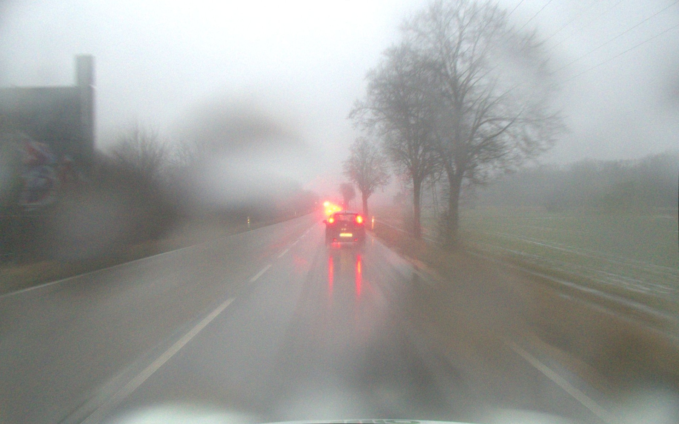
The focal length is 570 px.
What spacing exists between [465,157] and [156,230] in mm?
18836

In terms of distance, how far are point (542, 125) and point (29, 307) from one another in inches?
792

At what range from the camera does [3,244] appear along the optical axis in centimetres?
1958

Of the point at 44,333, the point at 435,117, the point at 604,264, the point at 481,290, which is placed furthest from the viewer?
the point at 604,264

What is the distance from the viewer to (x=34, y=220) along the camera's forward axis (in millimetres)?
20661

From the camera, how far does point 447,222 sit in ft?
90.2

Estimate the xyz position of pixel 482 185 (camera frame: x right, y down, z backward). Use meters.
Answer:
(5.63, -0.89, -23.31)

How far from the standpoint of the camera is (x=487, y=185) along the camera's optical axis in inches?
913

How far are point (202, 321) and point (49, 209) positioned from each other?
12485 millimetres

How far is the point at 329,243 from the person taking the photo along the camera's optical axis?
22.4 m

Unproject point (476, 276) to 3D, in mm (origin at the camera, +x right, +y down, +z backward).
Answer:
(2924, 1451, -12739)

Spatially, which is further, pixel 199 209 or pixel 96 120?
pixel 199 209

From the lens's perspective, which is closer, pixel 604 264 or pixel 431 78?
pixel 431 78

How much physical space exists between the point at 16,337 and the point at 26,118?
13414 mm

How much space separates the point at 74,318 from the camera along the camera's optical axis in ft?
26.0

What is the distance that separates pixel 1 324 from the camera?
7480 millimetres

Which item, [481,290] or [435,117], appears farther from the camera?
[435,117]

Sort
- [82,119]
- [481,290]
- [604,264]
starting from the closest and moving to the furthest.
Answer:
[481,290] → [82,119] → [604,264]

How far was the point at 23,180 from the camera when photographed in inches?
662

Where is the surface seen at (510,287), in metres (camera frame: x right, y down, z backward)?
(3.20, 1.46, -11.08)

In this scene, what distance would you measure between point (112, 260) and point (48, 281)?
394 centimetres

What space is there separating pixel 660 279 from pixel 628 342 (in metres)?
22.7

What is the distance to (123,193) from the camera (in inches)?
1170
